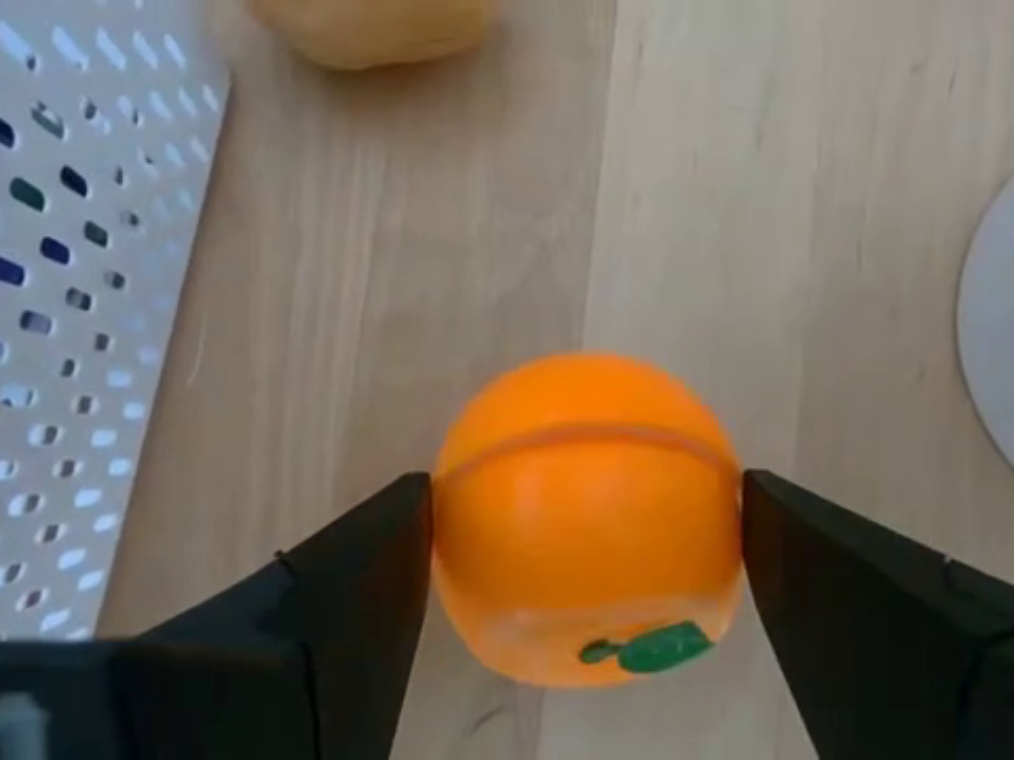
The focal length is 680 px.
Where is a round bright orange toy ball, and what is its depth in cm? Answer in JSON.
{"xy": [588, 467], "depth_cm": 9.9}
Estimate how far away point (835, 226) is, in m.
0.147
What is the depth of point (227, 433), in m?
0.144
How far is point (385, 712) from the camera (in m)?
0.080
